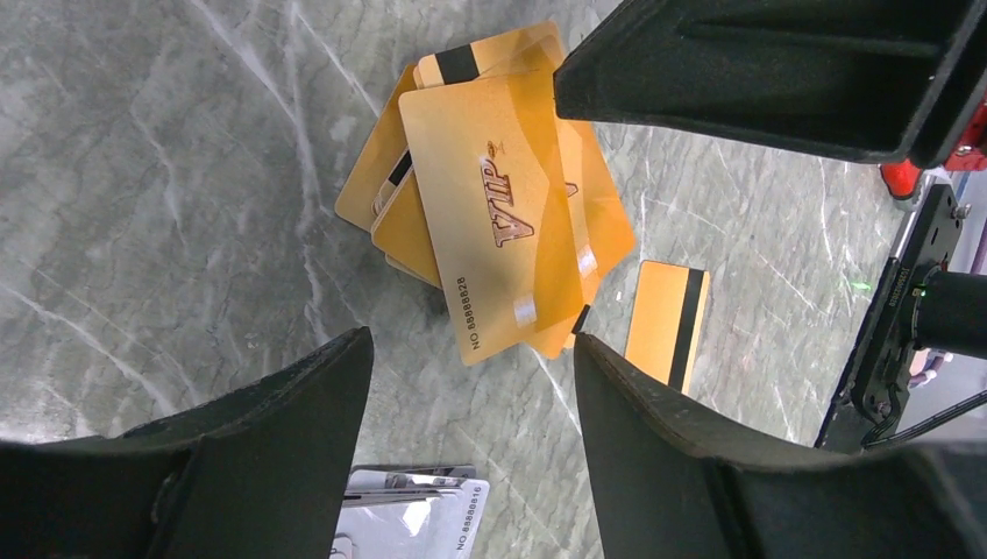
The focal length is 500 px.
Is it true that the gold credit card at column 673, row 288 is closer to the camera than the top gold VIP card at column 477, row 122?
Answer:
No
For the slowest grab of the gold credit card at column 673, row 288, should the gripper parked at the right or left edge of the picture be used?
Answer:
Left
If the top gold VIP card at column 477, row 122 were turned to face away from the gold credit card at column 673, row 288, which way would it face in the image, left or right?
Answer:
Left
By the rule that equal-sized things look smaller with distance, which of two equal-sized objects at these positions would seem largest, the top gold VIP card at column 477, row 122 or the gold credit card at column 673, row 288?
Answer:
The top gold VIP card
